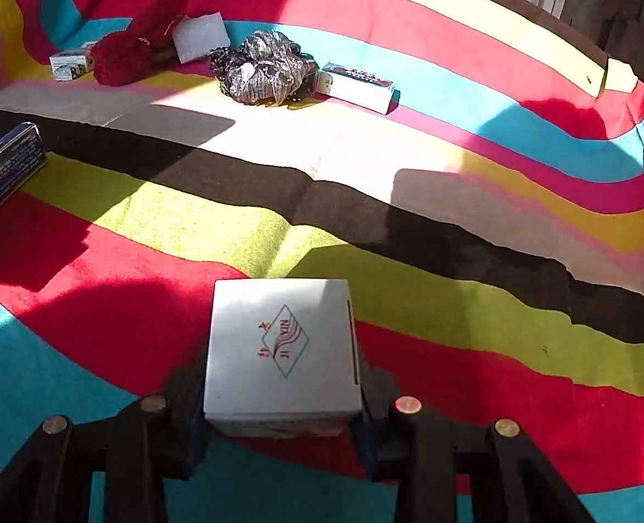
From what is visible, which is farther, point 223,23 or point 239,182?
point 223,23

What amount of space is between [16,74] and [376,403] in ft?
1.764

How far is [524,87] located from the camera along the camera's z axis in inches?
10.23

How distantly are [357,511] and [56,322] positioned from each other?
0.138 m

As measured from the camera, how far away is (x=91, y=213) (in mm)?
148

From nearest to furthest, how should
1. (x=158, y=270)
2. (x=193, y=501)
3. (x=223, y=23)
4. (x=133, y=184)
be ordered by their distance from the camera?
(x=193, y=501)
(x=158, y=270)
(x=133, y=184)
(x=223, y=23)

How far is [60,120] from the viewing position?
0.661 feet

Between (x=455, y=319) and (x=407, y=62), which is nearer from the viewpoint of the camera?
(x=455, y=319)

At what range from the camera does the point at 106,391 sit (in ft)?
0.323

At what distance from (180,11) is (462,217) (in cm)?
30.7

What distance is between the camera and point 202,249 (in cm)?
14.7

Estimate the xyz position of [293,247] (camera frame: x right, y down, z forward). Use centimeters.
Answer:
(-1.3, -0.6, 15.8)

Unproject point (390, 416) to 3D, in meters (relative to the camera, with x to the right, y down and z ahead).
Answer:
(0.018, 0.039, 0.079)

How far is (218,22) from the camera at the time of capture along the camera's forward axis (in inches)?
10.52

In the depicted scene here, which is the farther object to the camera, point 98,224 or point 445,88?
point 445,88

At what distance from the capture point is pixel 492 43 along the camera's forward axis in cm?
24.9

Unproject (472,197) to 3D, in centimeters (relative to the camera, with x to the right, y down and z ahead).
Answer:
(10.5, -4.3, 21.5)

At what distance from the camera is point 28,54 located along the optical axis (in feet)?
0.896

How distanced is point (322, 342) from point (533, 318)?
0.133m

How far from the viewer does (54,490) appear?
40 millimetres

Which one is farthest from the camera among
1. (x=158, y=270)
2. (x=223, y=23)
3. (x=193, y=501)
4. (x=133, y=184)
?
(x=223, y=23)

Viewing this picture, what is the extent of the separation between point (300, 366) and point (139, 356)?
6.6cm

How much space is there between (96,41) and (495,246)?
48.5 cm
